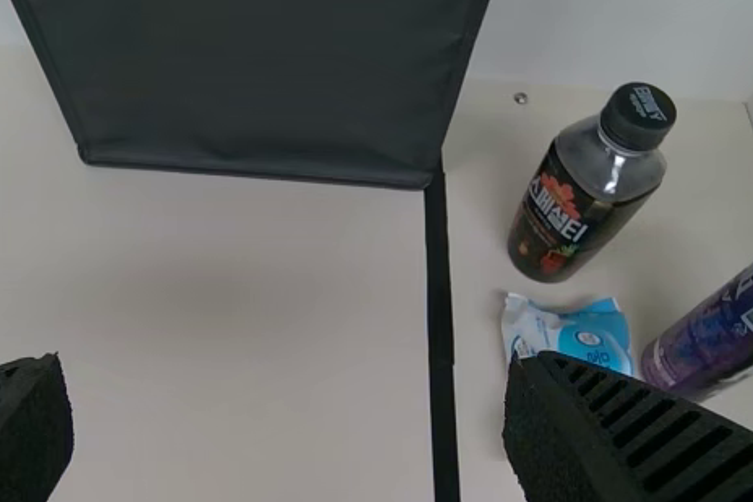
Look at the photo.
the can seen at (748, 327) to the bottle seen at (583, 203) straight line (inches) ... 4.9
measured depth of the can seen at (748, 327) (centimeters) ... 38.1
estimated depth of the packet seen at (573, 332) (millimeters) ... 430
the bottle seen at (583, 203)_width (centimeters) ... 7.5
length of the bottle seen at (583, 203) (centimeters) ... 16.0
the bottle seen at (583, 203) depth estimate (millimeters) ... 415
